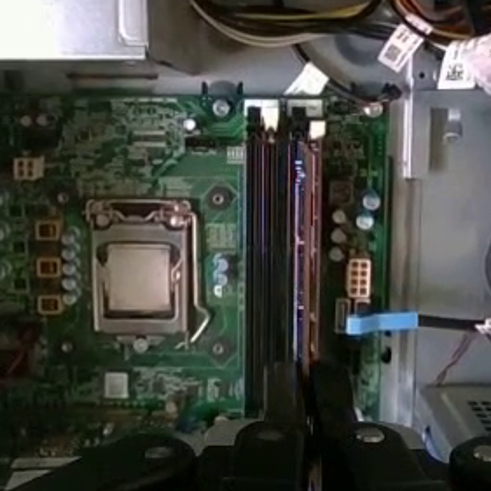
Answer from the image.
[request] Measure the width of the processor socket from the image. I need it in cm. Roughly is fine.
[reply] Around 5 cm
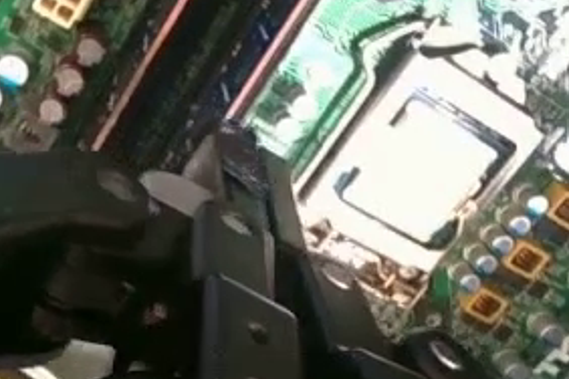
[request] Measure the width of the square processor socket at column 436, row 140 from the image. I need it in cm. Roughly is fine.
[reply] Around 5 cm
